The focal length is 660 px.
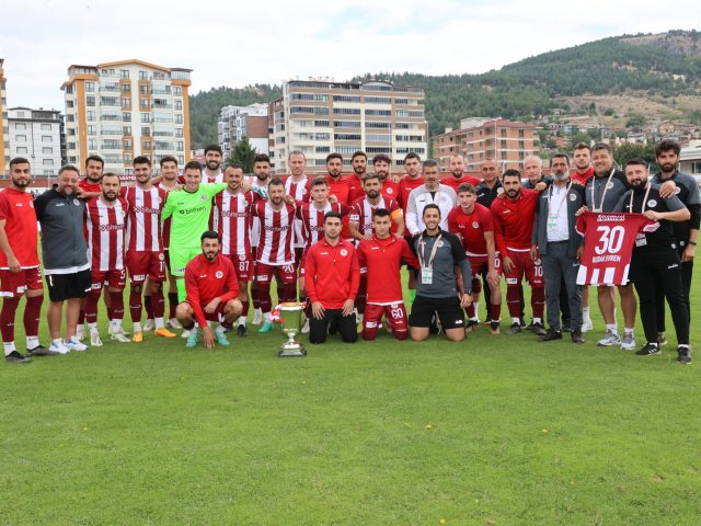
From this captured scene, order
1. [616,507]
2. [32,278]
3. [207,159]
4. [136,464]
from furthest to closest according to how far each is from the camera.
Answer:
[207,159] → [32,278] → [136,464] → [616,507]

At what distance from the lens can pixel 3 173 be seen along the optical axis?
68688 mm

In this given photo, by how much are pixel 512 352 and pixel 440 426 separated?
2691mm

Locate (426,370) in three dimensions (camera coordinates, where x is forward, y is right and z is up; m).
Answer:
(6.33, 0.73, -1.04)

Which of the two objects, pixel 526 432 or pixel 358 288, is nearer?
pixel 526 432

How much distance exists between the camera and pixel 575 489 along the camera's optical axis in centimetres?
367

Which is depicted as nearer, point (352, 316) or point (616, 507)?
point (616, 507)

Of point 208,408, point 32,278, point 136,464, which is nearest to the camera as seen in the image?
point 136,464

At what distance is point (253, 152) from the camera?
210 ft

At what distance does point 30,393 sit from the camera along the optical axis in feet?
18.8

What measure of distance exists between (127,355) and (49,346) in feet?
4.11

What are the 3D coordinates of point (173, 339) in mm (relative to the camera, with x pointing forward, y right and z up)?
(8305, -2235, -962)

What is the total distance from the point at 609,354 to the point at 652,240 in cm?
126

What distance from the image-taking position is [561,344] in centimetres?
749

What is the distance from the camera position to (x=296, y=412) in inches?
199

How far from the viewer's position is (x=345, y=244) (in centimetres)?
810

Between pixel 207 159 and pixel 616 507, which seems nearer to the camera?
pixel 616 507

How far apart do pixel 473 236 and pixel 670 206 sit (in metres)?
2.43

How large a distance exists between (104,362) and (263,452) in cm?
340

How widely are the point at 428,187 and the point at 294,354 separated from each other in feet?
9.71

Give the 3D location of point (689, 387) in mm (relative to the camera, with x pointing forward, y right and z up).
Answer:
(5570, 2873, -1054)

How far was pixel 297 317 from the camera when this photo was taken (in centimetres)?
994

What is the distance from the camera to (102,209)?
26.2 feet
